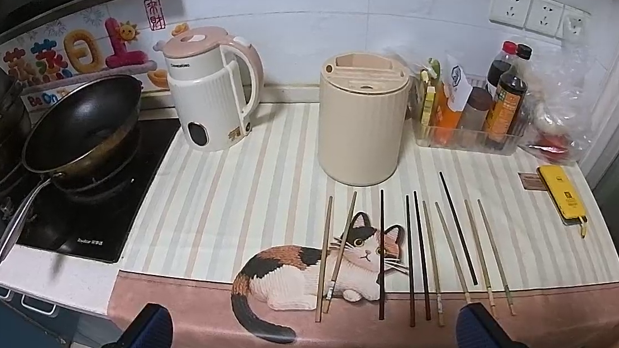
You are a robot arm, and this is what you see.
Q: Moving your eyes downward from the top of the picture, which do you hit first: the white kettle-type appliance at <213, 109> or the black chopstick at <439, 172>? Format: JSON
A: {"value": "the white kettle-type appliance"}
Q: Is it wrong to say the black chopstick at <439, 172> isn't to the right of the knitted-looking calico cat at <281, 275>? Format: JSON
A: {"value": "yes"}
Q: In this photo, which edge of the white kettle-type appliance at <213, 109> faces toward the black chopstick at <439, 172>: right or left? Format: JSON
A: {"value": "right"}
